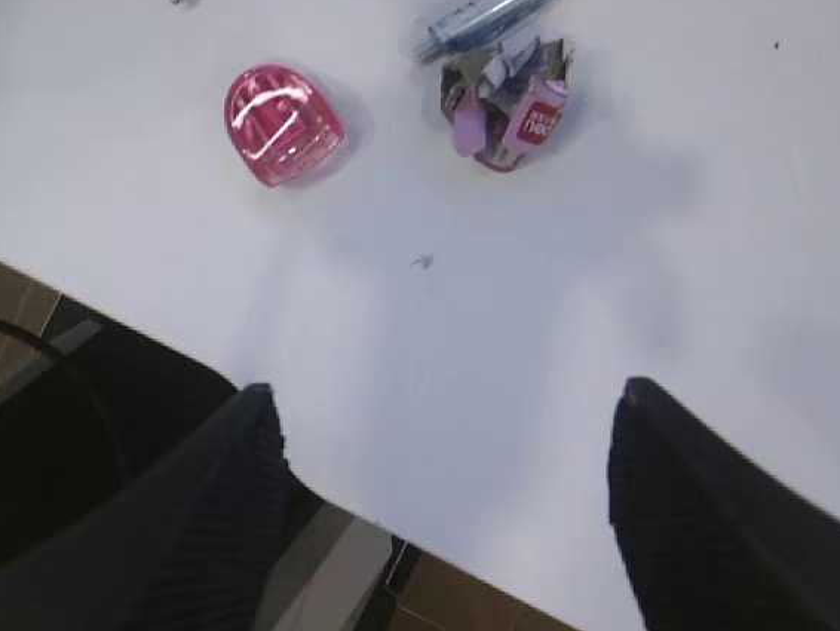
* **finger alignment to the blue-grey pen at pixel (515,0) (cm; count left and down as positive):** -3, -4
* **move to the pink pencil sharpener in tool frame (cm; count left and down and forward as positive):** +5, -1, +16
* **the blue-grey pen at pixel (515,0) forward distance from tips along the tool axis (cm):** 18
